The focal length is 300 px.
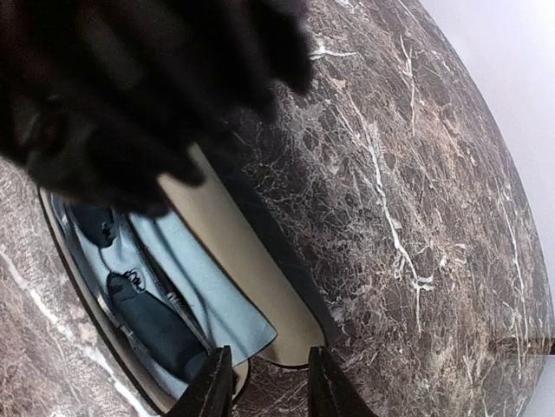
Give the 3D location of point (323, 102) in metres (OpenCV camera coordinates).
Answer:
(0.047, -0.092, 0.241)

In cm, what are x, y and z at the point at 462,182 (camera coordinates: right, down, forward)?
(23.0, -3.3, 30.2)

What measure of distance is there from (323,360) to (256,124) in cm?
16.9

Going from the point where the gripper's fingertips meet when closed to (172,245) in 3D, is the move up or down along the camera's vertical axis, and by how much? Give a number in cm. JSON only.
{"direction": "up", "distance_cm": 3.4}

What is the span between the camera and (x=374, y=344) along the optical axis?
0.21m

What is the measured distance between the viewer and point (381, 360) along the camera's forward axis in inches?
8.11

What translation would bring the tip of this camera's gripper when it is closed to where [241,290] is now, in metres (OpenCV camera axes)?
(-0.014, -0.012, 0.048)

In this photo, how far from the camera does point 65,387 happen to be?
12.3cm

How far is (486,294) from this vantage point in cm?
28.2

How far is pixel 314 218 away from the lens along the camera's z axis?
210 millimetres

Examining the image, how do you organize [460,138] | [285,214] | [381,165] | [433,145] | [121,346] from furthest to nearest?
[460,138] > [433,145] > [381,165] > [285,214] > [121,346]

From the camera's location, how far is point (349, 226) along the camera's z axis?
221mm

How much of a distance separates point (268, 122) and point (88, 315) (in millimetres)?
177

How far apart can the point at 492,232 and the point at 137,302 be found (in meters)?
0.40

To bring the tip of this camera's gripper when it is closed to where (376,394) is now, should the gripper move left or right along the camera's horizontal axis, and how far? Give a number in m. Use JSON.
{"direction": "right", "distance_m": 0.086}

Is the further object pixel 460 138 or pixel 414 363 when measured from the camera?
pixel 460 138

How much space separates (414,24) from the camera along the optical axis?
0.36 metres

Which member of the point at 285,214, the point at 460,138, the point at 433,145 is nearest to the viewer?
the point at 285,214

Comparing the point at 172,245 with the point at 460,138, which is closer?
the point at 172,245

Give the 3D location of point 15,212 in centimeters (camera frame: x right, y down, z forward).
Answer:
(-15.4, 0.2, 13.4)

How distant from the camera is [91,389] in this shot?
0.425ft

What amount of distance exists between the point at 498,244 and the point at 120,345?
1.396 feet

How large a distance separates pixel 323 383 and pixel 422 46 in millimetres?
451

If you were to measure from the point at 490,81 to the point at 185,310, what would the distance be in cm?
57.2

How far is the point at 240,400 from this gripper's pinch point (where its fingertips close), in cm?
9.8

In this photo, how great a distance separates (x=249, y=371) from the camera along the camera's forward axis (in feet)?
0.55

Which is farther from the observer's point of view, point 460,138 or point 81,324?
point 460,138
